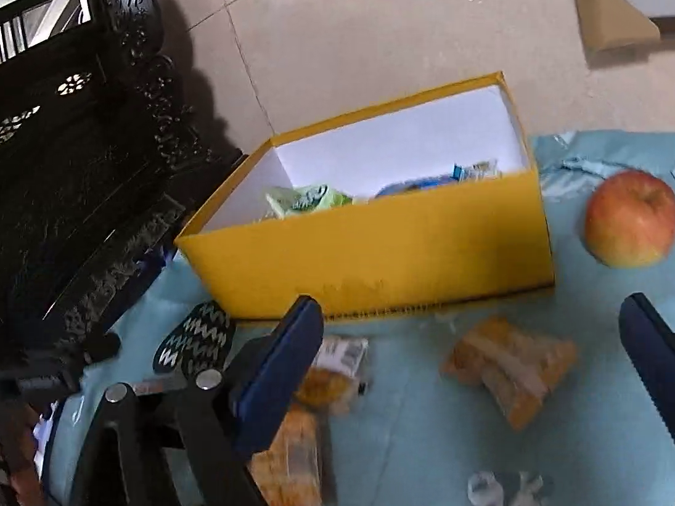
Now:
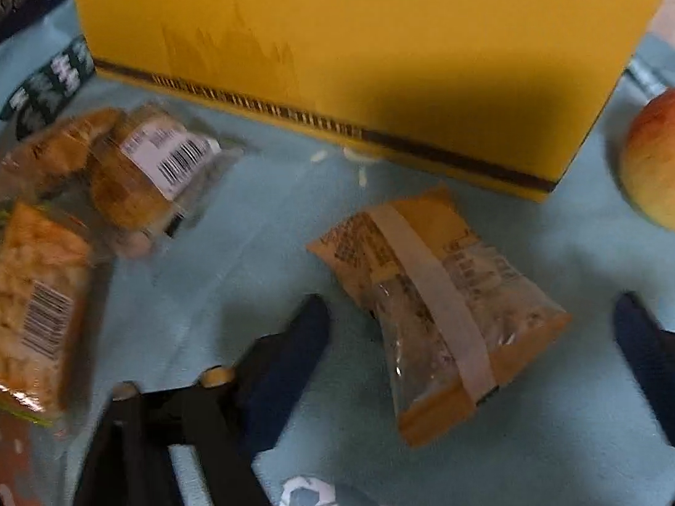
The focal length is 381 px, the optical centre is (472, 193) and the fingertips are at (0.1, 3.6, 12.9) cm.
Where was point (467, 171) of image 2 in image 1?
[504, 297]
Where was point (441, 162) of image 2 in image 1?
[489, 299]
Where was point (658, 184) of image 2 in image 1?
[610, 251]
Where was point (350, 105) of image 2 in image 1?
[426, 292]
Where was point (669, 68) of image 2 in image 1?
[612, 151]
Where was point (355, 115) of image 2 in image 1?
[431, 296]
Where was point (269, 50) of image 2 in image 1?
[372, 283]
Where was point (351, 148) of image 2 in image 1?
[439, 313]
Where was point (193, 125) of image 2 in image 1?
[342, 336]
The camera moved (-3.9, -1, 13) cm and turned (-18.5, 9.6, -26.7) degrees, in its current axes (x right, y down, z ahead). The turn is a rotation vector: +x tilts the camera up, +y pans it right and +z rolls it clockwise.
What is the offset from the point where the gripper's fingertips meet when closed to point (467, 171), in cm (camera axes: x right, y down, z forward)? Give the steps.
Same point in image 1: (504, 297)
Lens distortion: small
Corrected for the turn = (504, 297) rotated by (18.5, -9.6, 26.7) degrees = (421, 164)
Parallax in x = 421 - 467 = -46 px
Pixels from centre = 421 - 472 = -51 px
Depth = (focal length * move right - pixels from centre * move ahead) / parallax = (381 * (-3.9) - (-51) * 13) / (-46) = (-1485.9 - (-663)) / (-46) = -822.9 / (-46) = 17.9 cm
Right of the camera = (x - centre x) * depth / focal length = (467 - 472) * 17.9 / 381 = -0.2 cm
Down from the camera = (y - centre y) * depth / focal length = (171 - 193) * 17.9 / 381 = -1.0 cm
Offset = (right, down, depth) - fingertips = (-0.2, -1.0, 17.9) - (0.1, 3.6, 12.9) = (-0.3, -4.6, 5.0) cm
If I closed now, would that point be between the fingertips? no
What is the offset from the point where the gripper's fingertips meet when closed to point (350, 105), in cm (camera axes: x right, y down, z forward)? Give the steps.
Same point in image 1: (426, 292)
Lens distortion: too large to triangulate
Depth ~ 15.5 cm
Right of the camera ~ -5.3 cm
Down from the camera ~ -3.8 cm
Offset = (right, down, depth) - fingertips = (-5.3, -3.8, 15.5) - (0.1, 3.6, 12.9) = (-5.4, -7.4, 2.6) cm
If I closed now, would that point be between the fingertips? no
